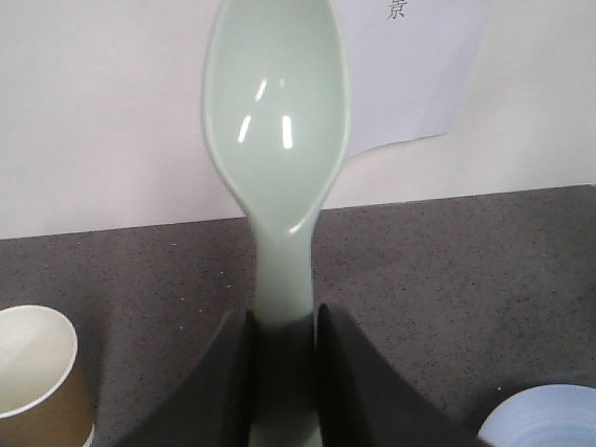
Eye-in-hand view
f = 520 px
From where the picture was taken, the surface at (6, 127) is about 0.529 m away.
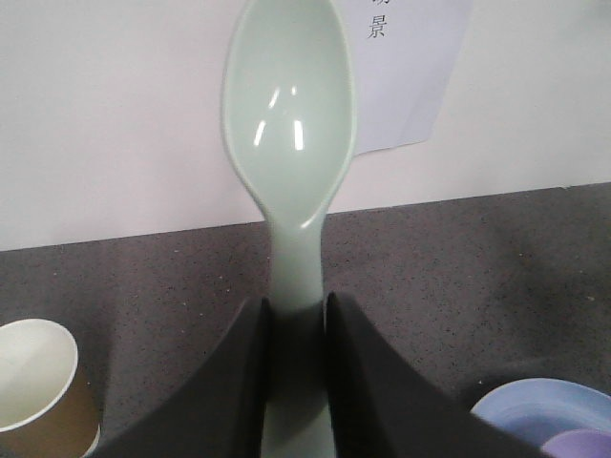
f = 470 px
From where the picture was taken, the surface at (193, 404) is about 0.072 m away.
